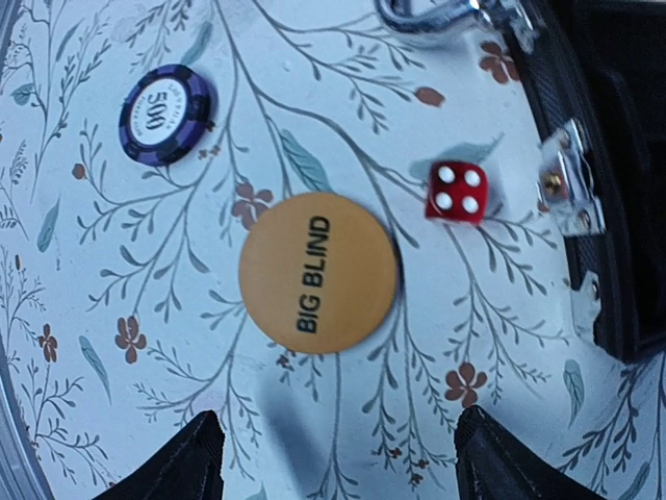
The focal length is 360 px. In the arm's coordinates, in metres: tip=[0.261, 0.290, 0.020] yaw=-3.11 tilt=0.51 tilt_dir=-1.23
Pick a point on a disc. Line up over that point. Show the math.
Disc: pixel (164, 114)
Where the gripper would land: (345, 412)
Offset right in the picture: about -0.062 m
Offset up in the picture: about 0.103 m
Picture right, in the arm's axes = (cos(yaw), sin(yaw)) = (cos(-3.11), sin(-3.11)) = (-1.000, -0.032)
Picture up, in the arm's axes = (-sin(yaw), cos(yaw)) = (0.032, -1.000)
Move = offset right * picture right + offset up * picture up = -0.062 * (-1.000, -0.032) + 0.103 * (0.032, -1.000) = (0.065, -0.101) m
Goal = tip + move = (0.261, 0.290) + (0.065, -0.101) = (0.326, 0.189) m
Distance to move = sqrt(0.065^2 + (-0.101)^2) = 0.120 m
Lined up before the move (within 0.02 m)? 0.120 >= 0.02, so no
